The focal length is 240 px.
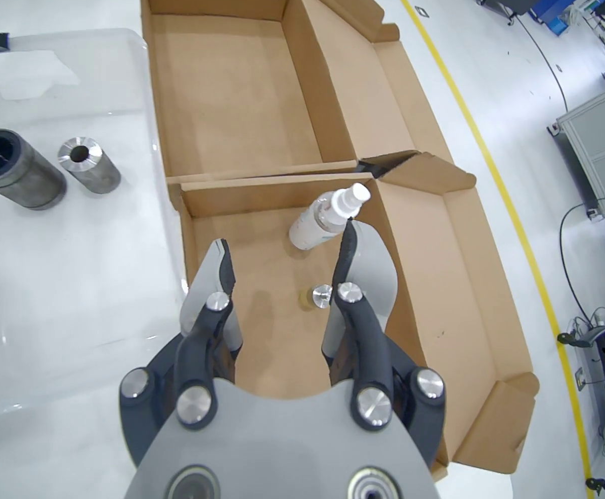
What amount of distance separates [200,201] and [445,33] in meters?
2.565

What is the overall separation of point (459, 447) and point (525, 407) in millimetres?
137

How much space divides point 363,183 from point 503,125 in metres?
2.152

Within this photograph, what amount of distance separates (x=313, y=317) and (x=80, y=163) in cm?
29.0

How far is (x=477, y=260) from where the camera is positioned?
399 millimetres

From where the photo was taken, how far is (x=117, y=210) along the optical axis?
0.257m

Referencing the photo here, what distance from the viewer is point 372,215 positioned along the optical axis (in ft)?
0.975

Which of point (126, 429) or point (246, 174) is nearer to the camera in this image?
point (126, 429)

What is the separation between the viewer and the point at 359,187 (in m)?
0.182

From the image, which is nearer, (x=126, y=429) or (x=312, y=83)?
(x=126, y=429)

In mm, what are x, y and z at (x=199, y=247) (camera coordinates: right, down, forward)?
(-119, -2, 271)

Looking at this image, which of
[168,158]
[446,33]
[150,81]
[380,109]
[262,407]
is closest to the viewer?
[262,407]

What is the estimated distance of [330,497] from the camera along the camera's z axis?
0.045 m

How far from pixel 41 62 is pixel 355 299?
345mm

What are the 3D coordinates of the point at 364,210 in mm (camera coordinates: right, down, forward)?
(78, -50, 308)

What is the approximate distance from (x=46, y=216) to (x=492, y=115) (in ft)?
7.798

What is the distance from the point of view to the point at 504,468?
8.90 inches

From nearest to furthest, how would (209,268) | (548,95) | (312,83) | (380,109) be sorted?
(209,268) → (312,83) → (380,109) → (548,95)

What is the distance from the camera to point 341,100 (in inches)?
11.64

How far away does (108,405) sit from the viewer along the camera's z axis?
8.75 inches

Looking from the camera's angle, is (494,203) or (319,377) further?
(494,203)

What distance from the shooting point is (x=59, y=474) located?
7.74 inches

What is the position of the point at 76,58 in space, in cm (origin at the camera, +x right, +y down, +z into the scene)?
(-21.9, -18.4, 19.9)
